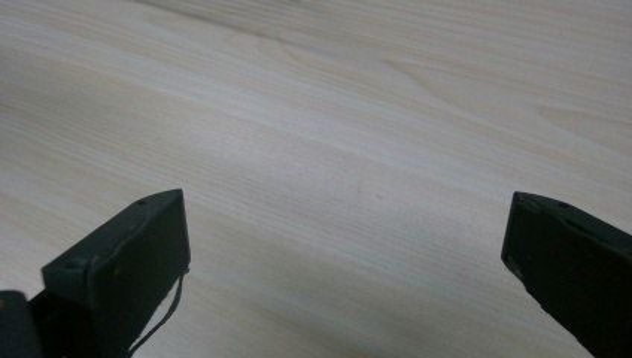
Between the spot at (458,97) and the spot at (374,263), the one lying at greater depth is the spot at (458,97).
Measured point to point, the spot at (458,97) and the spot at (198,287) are 0.161 metres apart.
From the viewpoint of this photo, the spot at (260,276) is 0.132 metres away.
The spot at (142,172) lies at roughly 0.156 metres from the camera.
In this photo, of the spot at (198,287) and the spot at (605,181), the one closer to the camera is the spot at (198,287).
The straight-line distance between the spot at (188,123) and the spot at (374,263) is 0.117 metres.
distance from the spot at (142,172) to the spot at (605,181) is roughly 0.222 metres
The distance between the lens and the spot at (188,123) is 0.170 metres.
